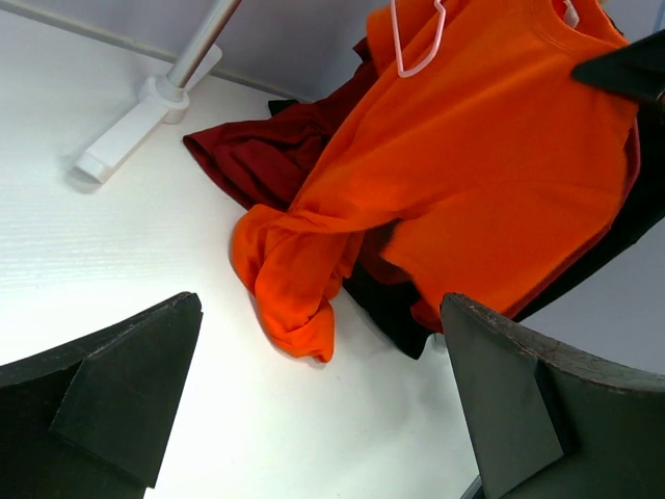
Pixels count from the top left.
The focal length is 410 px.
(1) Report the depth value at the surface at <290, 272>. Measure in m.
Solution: ~0.479 m
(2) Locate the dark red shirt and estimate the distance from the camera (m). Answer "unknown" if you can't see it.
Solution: <261, 156>, 0.554 m
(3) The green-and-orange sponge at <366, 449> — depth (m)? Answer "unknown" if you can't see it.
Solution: unknown
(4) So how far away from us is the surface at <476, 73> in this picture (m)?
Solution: ~0.387 m
